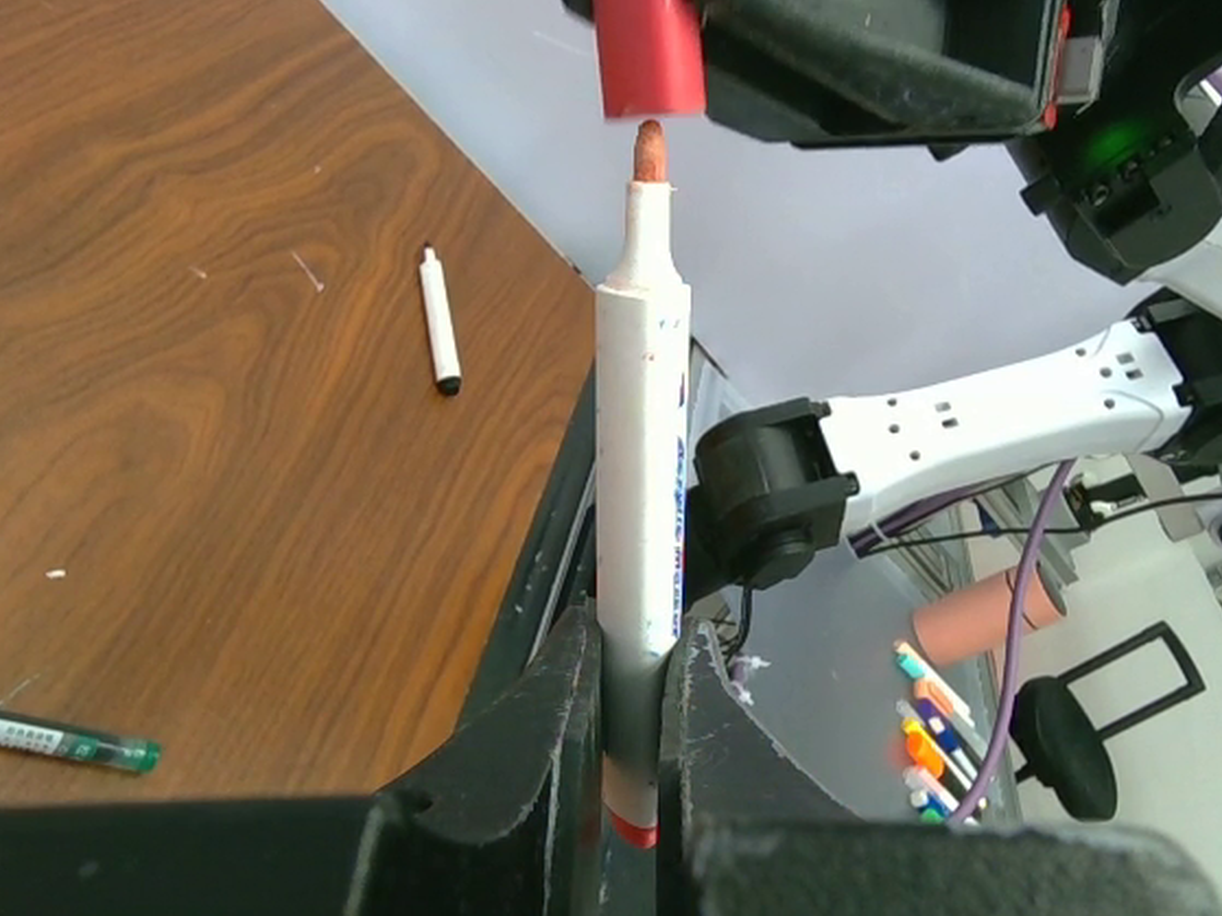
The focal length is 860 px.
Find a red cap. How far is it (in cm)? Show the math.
Pixel: (643, 38)
Edge pixels: (597, 42), (699, 33)
Span in pixels = sqrt((699 - 597)^2 + (42 - 33)^2) = 102 px
True span: about 1.2 cm
Distance from the camera = focal length * true span / span in pixels = 860 * 1.2 / 102 = 10.1 cm
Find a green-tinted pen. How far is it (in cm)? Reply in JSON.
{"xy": [64, 740], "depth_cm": 25.8}
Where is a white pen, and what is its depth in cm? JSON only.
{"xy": [639, 466], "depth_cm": 11.5}
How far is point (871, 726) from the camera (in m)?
0.69
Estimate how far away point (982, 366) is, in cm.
75.2
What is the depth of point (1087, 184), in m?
0.26
